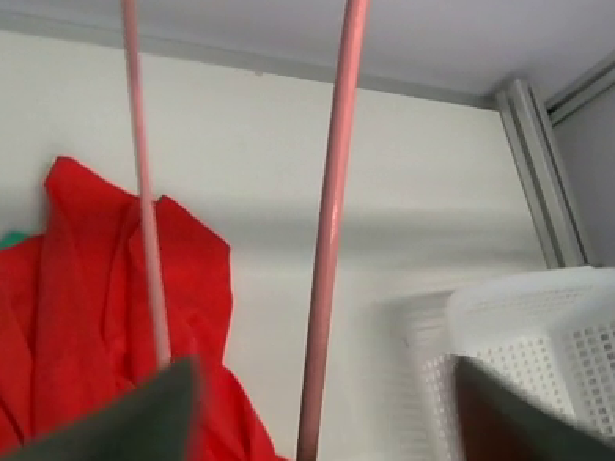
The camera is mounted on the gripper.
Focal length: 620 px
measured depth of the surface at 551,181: 30 in.
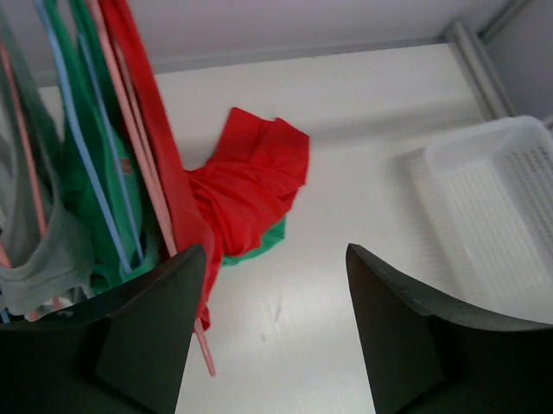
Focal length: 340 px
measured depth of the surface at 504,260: 25 in.
